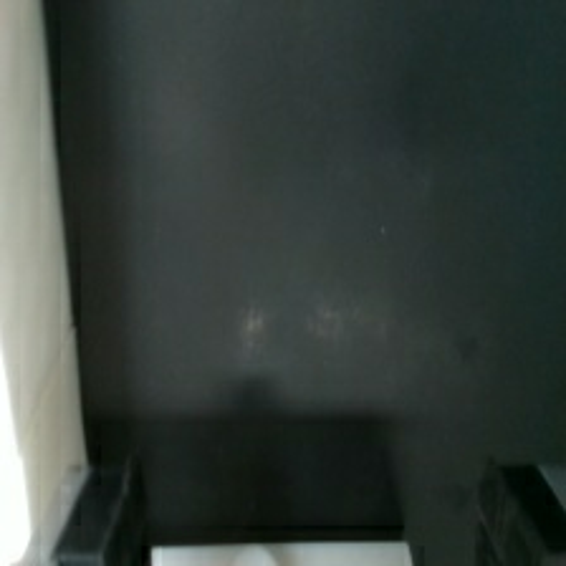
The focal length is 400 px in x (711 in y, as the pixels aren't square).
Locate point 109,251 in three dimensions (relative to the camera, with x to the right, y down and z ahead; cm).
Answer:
(-4.9, -0.4, 11.0)

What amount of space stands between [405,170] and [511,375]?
57 millimetres

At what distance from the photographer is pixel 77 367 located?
0.388 ft

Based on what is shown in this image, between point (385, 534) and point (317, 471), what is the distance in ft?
0.106

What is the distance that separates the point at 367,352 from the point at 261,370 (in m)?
0.033

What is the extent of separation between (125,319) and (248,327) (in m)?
0.036

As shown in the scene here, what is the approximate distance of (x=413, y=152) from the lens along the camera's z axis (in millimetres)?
106

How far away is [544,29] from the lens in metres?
0.099

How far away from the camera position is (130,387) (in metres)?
0.123

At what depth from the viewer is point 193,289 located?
11.4 cm

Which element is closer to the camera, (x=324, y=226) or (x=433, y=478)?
(x=324, y=226)

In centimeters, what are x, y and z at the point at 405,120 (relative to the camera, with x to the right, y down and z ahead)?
(3.1, -2.3, 10.3)

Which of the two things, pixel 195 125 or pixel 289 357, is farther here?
pixel 289 357

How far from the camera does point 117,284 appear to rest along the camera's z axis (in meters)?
0.113

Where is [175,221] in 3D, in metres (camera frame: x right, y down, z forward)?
(-0.030, -0.009, 0.108)

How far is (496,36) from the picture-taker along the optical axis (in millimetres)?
98

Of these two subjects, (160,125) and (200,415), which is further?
(200,415)

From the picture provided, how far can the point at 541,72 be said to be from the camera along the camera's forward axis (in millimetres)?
102

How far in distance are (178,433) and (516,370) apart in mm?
109

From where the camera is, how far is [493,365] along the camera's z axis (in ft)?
0.418

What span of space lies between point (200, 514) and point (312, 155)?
0.082m
